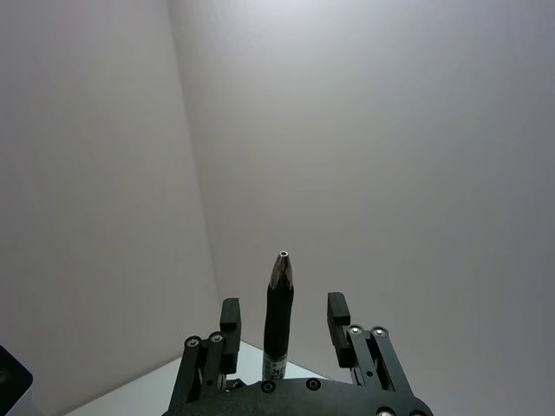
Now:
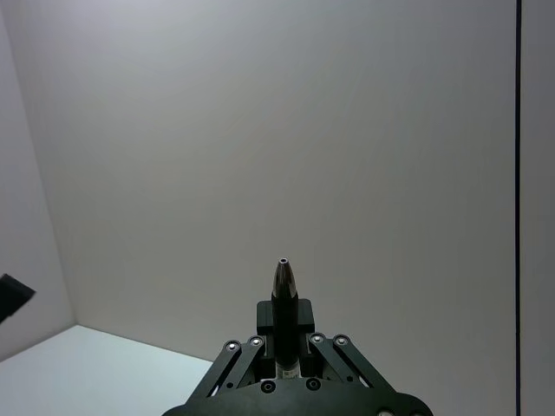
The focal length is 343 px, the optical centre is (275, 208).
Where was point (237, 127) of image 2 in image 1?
[394, 166]
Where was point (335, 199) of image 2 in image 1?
[514, 245]
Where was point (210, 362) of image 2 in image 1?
hidden
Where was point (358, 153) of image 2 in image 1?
[548, 196]
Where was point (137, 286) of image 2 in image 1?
hidden
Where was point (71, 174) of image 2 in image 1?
[226, 205]
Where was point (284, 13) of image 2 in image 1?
[452, 50]
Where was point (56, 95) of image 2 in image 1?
[216, 137]
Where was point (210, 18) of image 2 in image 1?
[367, 62]
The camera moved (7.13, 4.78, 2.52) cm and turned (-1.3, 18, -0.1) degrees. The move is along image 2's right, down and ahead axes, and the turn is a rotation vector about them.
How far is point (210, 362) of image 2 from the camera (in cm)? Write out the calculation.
Match in image 1: hidden, so can't triangulate
Depth by eye ≈ 66.3 cm
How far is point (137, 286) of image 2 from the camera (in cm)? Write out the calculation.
Match in image 1: hidden, so can't triangulate
Depth by eye ≈ 72.3 cm
